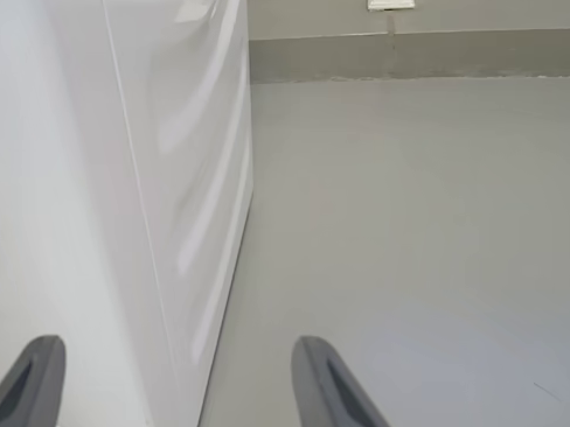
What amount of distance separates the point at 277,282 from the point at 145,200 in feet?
1.036

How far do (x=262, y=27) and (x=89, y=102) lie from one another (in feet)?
2.388

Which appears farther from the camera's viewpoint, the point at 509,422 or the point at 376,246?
the point at 376,246

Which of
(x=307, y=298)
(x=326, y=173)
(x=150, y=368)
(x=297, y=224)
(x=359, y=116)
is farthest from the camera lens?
(x=359, y=116)

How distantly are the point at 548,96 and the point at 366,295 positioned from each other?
439 millimetres

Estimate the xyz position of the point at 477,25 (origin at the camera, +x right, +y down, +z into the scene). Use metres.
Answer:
(0.253, -0.253, 0.868)

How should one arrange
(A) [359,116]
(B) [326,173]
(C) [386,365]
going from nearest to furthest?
(C) [386,365] → (B) [326,173] → (A) [359,116]

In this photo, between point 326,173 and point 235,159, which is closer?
point 235,159

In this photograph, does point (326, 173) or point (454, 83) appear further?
point (454, 83)

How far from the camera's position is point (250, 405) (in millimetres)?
456

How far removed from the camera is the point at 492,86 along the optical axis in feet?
2.813

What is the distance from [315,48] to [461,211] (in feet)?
1.151

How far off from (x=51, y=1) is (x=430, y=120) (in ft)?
2.200

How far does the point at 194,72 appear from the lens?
35.2 cm

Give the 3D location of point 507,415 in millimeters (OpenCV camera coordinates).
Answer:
(160, 149, 450)

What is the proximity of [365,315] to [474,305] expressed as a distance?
0.093 metres

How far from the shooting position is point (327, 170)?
0.710 meters

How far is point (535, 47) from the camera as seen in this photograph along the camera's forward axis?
856 millimetres

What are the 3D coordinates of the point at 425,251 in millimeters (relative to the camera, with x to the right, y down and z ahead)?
(132, 38, 596)

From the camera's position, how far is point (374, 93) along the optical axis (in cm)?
85.5

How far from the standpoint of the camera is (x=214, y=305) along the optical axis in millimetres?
465

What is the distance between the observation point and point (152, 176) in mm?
275

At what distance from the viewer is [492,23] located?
871mm
